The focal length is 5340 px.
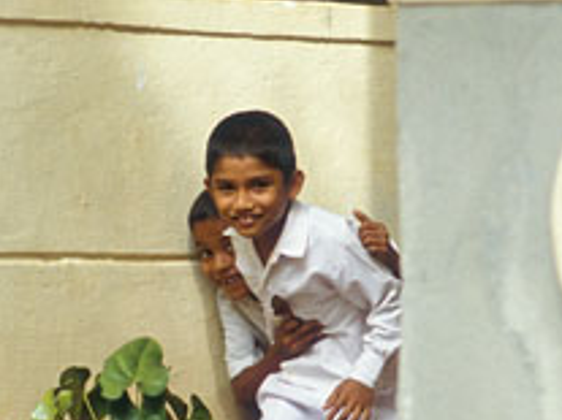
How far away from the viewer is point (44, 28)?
47.2 feet

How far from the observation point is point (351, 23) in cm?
1556

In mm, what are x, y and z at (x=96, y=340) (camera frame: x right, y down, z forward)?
(-503, 355, 14536)

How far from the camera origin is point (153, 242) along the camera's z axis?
48.5 feet

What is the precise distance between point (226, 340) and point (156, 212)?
1.43ft

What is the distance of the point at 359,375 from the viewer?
14040 millimetres

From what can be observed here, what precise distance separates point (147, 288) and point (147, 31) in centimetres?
71

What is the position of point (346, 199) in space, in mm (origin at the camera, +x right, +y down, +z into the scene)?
(188, -31, 15438)

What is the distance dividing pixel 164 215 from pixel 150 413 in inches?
45.6

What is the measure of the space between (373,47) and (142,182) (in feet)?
3.98

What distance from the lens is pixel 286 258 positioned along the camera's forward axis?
14158 millimetres

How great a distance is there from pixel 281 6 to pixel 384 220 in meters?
0.85

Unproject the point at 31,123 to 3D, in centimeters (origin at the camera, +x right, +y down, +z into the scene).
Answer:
(-67, -23, 1432)

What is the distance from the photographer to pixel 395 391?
14.6 meters

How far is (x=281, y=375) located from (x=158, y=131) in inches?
30.9

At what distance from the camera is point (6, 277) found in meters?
14.2

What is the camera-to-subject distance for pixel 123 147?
1466 cm

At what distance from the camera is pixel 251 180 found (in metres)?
14.1
